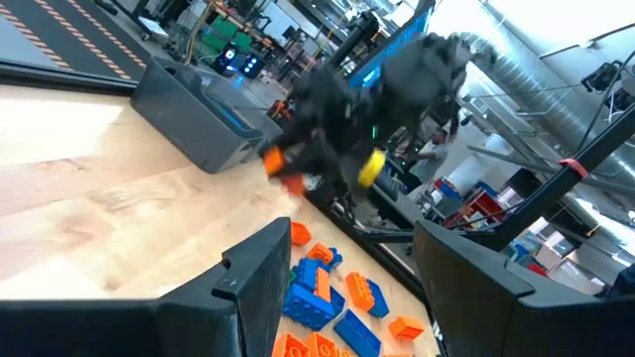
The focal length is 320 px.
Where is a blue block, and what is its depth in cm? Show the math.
Location: (308, 308)
Opposite edges: (300, 322), (314, 296)
Span in the image = √((314 - 300)² + (322 - 296)²) = 30 px
True span ≈ 3.4 cm
Depth = focal length · true span / span in the image = 320 · 3.4 / 30 = 36.3 cm
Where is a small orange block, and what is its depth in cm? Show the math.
Location: (407, 327)
Opposite edges: (389, 325), (423, 330)
Span in the image = √((423 - 389)² + (330 - 325)²) = 34 px
True span ≈ 5.9 cm
Depth = focal length · true span / span in the image = 320 · 5.9 / 34 = 55.5 cm
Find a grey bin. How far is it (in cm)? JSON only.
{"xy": [199, 123], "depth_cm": 49.8}
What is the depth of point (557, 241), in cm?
455.1
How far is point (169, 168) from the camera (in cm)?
45.1
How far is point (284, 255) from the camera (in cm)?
9.9
